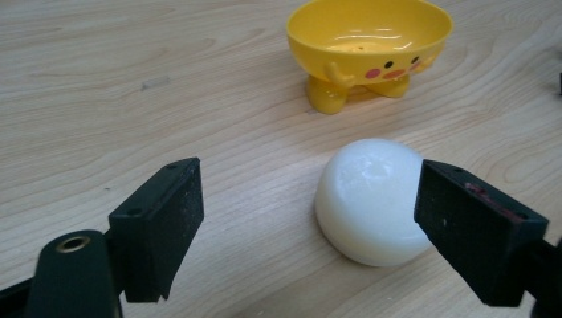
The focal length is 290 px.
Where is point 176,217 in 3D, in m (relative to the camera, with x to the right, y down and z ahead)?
(-0.028, 0.015, 0.076)

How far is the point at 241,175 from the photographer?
181 millimetres

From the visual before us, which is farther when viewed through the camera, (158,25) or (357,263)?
(158,25)

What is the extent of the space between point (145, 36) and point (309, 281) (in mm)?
242

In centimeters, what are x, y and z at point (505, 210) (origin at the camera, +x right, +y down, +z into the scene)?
(5.1, 1.1, 6.4)

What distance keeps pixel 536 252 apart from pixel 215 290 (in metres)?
0.128

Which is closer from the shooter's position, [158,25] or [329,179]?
[329,179]

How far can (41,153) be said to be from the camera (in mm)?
176

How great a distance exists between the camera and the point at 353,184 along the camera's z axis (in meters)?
0.142

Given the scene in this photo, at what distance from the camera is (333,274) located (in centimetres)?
15.2

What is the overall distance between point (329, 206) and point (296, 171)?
0.049 m

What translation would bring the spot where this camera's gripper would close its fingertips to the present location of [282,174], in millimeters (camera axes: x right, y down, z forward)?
(-8, 2, 72)

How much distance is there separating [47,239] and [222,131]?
0.113 meters

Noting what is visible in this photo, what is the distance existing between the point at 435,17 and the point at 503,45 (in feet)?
0.477

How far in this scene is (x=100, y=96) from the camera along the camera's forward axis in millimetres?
207

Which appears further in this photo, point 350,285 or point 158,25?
point 158,25

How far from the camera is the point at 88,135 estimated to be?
0.187 metres

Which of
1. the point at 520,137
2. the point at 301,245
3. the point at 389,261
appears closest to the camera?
the point at 389,261

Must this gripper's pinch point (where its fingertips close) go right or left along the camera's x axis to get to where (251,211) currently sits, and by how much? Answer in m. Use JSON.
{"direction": "left", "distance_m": 0.027}

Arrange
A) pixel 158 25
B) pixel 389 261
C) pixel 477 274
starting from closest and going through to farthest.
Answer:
pixel 477 274 → pixel 389 261 → pixel 158 25

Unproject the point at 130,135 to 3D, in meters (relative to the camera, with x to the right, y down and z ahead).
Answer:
(-0.100, -0.016, 0.190)

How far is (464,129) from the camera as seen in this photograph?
0.225 m

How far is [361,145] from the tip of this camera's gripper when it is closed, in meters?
0.059

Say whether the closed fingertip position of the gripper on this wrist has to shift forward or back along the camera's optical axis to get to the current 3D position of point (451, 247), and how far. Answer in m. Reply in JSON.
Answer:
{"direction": "back", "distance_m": 0.035}

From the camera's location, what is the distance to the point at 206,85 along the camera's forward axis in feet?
0.736

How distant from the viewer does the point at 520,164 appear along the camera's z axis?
209 millimetres

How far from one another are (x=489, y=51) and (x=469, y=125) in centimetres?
12.5
